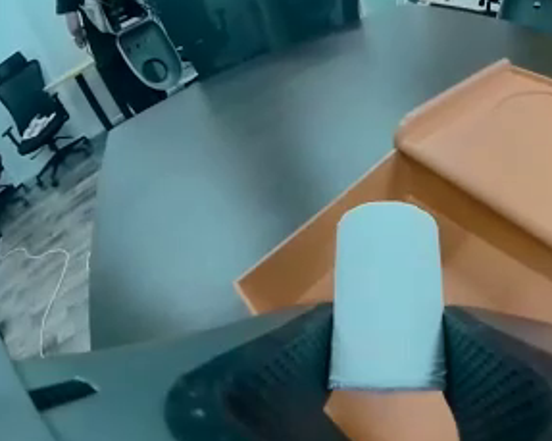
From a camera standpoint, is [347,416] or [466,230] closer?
[347,416]

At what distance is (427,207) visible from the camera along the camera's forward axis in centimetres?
20.4

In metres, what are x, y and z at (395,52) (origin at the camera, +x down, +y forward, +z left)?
(-0.289, 0.416, -0.190)

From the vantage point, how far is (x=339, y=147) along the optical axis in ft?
0.998

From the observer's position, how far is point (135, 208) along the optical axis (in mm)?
376

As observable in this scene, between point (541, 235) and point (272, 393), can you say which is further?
point (541, 235)

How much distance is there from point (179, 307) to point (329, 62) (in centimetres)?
44.1

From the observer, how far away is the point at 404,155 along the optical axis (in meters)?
0.177

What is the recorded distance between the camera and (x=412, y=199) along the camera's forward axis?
21.3 cm

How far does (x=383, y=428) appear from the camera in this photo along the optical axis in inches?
5.58

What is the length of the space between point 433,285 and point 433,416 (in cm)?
9.6

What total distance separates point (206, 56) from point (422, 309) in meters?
0.781

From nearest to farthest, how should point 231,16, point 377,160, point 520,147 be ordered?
point 520,147
point 377,160
point 231,16

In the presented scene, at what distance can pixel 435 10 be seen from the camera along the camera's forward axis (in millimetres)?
517

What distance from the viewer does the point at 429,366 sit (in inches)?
3.51

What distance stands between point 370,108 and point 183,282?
281 millimetres

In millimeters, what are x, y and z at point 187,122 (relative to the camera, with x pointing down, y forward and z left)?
(-157, 488, 153)

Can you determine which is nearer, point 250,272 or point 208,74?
point 250,272

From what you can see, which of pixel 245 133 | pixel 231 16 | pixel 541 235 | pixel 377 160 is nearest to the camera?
pixel 541 235

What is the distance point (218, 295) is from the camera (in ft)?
0.814

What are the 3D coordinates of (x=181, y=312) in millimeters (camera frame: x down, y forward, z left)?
(76, 252, 79)

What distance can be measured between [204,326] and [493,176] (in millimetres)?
231

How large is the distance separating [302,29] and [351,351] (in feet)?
2.536
